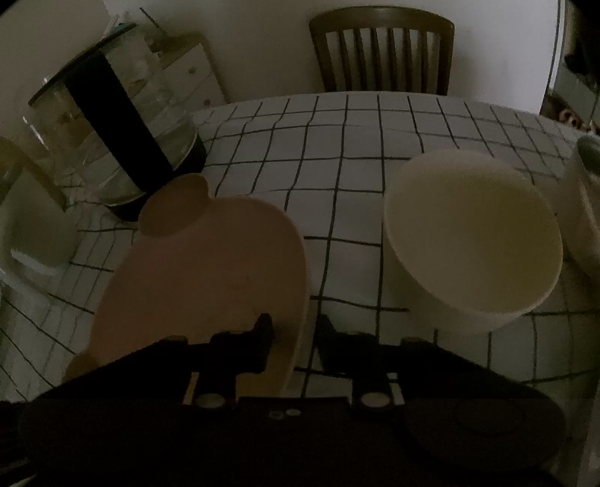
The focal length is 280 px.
<question>From where this photo was taken, how far away is point <267, 83>?
[a] 2749 mm [b] 1298 mm [c] 891 mm [d] 1889 mm</question>
<answer>c</answer>
<question>Quick one: point <453, 43> or point <142, 84>, which is farther out from the camera?
[a] point <453, 43> [b] point <142, 84></question>
<answer>a</answer>
<question>How far from the camera would you say point <260, 48> is?
[a] 1644 mm [b] 357 mm [c] 766 mm</question>
<answer>c</answer>
<question>Range to point <348, 134>?
[a] 261 mm [b] 482 mm</question>
<answer>a</answer>
<question>Determine the distance from point <267, 83> to point <260, 48>.
[a] 150 mm [b] 269 mm</question>
<answer>a</answer>
<question>For my depth test, please say which of point <123, 288> and point <298, 193> is the farther object.
[a] point <298, 193> [b] point <123, 288></question>
<answer>a</answer>
